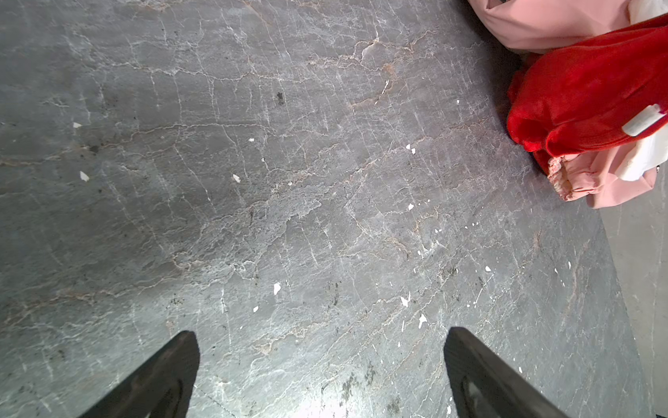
Work out how far the grey floor at (x=231, y=177) is from the camera's viewpoint. (in inches) Number only. -> 6.4
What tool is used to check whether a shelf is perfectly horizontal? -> A spirit level
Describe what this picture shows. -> Two dark gripper tips reach over a grey, cracked-looking surface dotted with white specks, with a heap of red, pink and white fabric in the top right corner.
Tell me the distance from the viewpoint to pixel (x=531, y=50). (in inches) Number only. -> 13.1
What's the as-the-crow-flies distance from pixel (x=158, y=301) to the grey floor at (x=231, y=177) (inches)? Number only. -> 2.9
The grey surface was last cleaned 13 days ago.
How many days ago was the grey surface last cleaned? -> It was last cleaned 13 days ago.
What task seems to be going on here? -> It can't be told for sure, but the robot may be about to pick up or sort some fabric items.
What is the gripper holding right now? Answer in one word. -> Nothing
Let me know the depth of pixel (x=302, y=409). (in inches) Number only. -> 6.5
